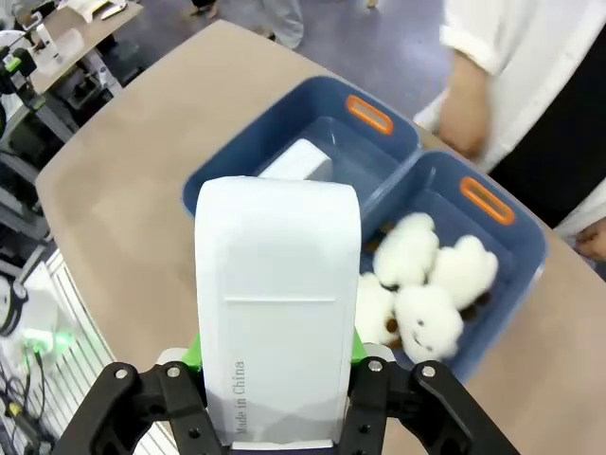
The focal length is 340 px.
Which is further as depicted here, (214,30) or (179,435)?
(214,30)

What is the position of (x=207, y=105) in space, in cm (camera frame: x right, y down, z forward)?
(-18.8, -25.2, 62.5)

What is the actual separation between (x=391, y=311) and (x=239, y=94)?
494 millimetres

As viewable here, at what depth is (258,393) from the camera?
9.7 cm

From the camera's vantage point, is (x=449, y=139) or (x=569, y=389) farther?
(x=449, y=139)

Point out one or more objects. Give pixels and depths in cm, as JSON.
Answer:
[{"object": "digital clock", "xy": [277, 314], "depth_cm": 9.5}]

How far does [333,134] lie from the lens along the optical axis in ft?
1.744

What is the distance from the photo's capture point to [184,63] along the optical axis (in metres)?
0.687

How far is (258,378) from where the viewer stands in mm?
96

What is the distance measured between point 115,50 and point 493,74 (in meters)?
2.299

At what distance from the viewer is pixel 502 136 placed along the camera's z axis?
1.408 feet

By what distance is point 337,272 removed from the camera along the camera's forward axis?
3.75 inches

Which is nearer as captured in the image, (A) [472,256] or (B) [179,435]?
(B) [179,435]

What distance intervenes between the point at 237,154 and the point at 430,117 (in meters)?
0.326

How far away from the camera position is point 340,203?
98 mm

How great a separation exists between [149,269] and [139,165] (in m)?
0.219

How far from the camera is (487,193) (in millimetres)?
381

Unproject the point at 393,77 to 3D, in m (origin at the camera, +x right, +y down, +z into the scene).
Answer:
(0.465, -0.815, 1.616)
